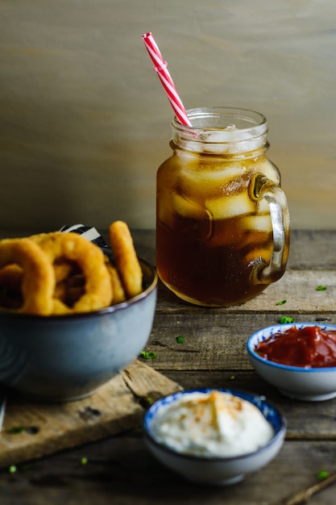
Does the onion ring at <86, 265> measure less than 0.03m from side to side?
No

Can you estimate how wide the mason jar mug actually is?
Around 0.09m

please estimate depth for the onion ring at <86, 265>
Around 0.61m

Figure out whether the blue ceramic bowl at <211, 463> or the red and white striped straw is nearer the camera.
The blue ceramic bowl

